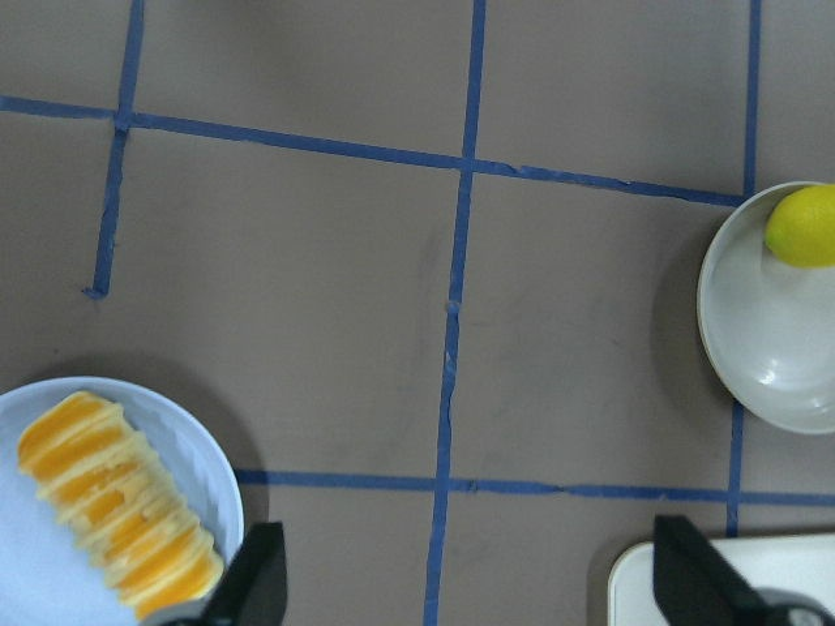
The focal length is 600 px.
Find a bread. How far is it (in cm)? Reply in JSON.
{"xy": [94, 466], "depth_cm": 36.5}
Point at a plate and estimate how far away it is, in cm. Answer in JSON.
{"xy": [766, 312], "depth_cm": 48.5}
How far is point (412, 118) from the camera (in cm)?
44.7
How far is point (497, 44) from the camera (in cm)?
46.1
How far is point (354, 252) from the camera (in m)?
0.44
